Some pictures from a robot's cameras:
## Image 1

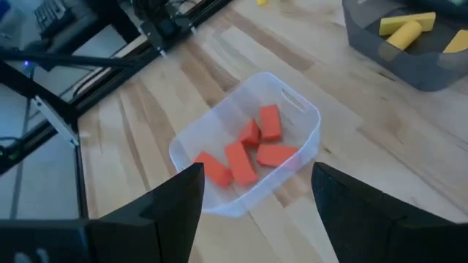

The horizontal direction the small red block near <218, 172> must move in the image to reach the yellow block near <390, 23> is right.
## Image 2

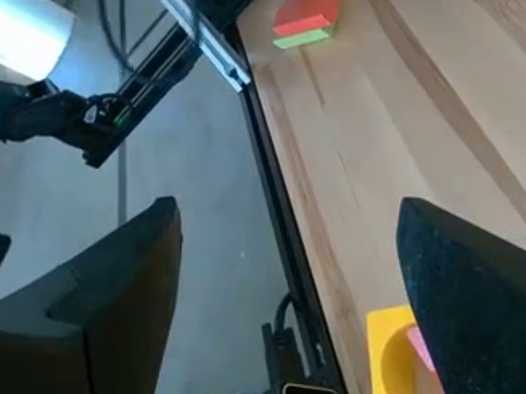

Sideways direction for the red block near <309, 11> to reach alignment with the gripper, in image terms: left.
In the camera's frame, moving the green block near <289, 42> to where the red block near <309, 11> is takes 1 cm right, 2 cm up and 4 cm back.
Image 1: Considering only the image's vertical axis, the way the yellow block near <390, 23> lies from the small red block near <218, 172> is up.
